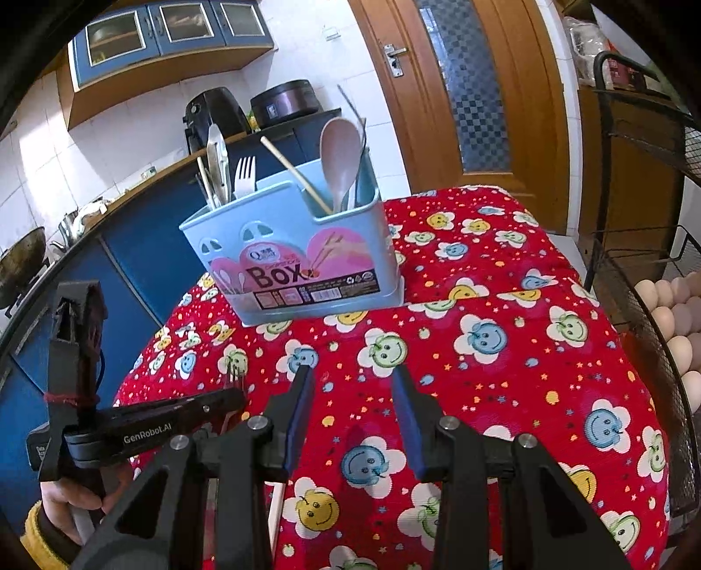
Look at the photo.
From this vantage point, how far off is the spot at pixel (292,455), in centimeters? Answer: That's 7.1 centimeters.
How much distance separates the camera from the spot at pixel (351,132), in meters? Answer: About 0.147 meters from the camera.
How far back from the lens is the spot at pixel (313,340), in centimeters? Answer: Depth: 23.1 centimeters.
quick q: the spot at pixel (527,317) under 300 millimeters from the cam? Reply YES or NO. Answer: YES
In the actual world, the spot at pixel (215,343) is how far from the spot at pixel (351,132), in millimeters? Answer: Roughly 245 millimeters in a straight line.
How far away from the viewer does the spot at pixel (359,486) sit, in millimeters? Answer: I'd say 131 millimeters.
